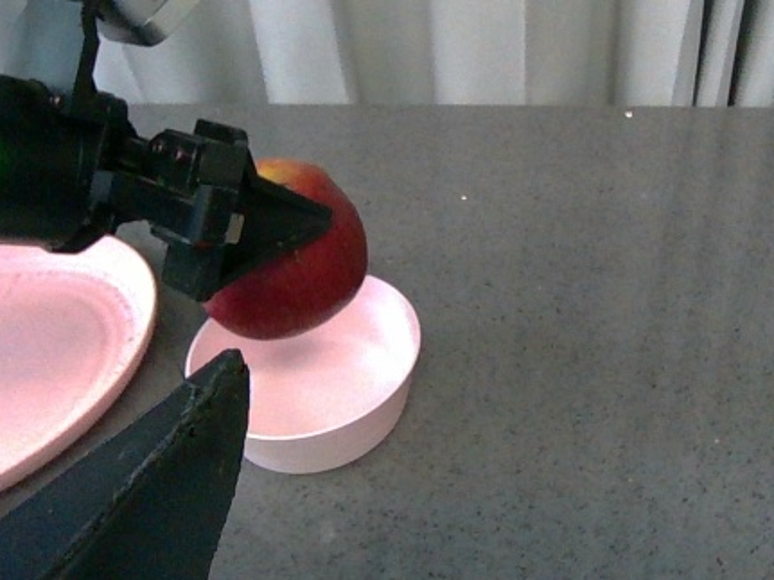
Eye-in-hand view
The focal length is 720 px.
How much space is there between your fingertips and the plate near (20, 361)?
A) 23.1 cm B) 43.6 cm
B) 43.6 cm
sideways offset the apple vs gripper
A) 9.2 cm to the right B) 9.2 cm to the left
B) 9.2 cm to the left
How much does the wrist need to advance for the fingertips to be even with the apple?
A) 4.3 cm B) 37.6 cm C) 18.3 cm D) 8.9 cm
C) 18.3 cm
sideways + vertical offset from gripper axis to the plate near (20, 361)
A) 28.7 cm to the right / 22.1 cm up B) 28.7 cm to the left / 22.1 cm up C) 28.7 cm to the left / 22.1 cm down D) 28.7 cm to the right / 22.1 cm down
C) 28.7 cm to the left / 22.1 cm down
